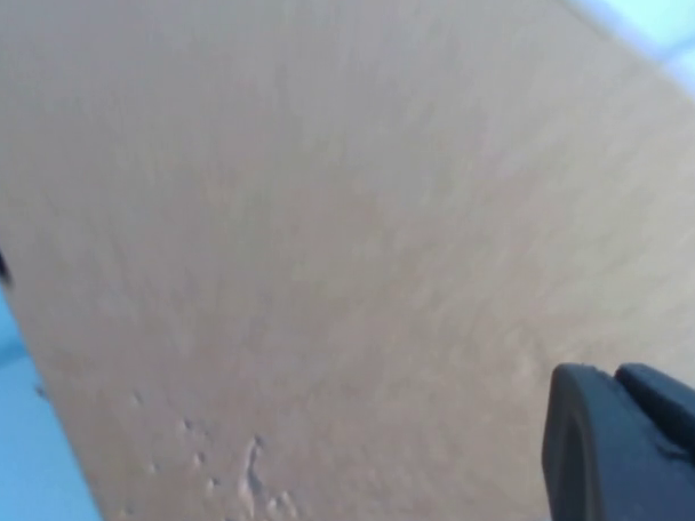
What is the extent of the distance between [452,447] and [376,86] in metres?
0.158

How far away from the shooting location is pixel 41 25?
12.07 inches

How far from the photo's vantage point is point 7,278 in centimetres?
22.7

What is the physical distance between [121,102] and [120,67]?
2.2cm

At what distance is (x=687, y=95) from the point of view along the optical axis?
0.300 m

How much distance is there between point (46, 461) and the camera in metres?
0.454

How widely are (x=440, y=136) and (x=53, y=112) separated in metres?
0.152

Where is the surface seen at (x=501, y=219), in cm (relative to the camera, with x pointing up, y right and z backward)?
(1.5, 5.6, -25.3)

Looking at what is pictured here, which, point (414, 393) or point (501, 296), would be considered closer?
point (414, 393)

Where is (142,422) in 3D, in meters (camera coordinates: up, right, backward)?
(-0.046, -0.059, -0.199)

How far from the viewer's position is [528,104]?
0.953ft

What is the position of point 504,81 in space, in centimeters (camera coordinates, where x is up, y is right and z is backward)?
(7.6, 6.7, -29.8)

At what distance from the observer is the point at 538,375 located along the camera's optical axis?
0.217 metres

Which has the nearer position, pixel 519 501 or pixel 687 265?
pixel 519 501

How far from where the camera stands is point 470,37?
31.7 centimetres

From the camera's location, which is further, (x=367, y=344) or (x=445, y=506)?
(x=367, y=344)

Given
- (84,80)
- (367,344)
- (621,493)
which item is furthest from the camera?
(84,80)

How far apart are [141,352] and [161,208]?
2.27 inches

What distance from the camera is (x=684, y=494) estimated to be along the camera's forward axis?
0.232 feet

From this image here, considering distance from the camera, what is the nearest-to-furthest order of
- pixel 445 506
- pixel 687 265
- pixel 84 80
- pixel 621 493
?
1. pixel 621 493
2. pixel 445 506
3. pixel 687 265
4. pixel 84 80

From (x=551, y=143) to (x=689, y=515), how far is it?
8.90 inches

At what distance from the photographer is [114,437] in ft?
0.644

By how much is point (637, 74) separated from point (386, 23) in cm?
11.2
